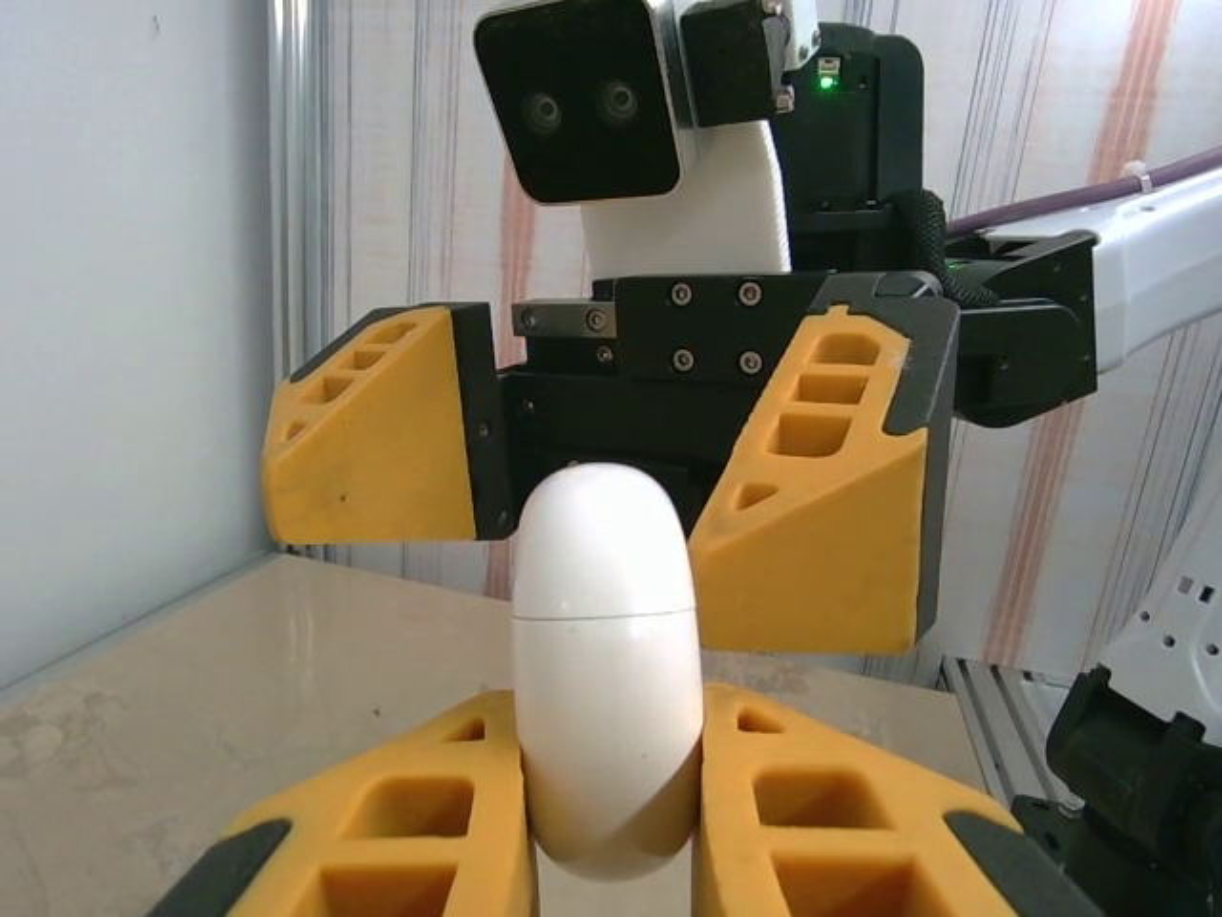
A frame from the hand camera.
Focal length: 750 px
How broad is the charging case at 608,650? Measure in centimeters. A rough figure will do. around 2 centimeters
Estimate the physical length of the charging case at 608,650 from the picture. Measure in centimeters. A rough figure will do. around 4 centimeters
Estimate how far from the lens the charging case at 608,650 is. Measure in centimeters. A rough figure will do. around 7 centimeters
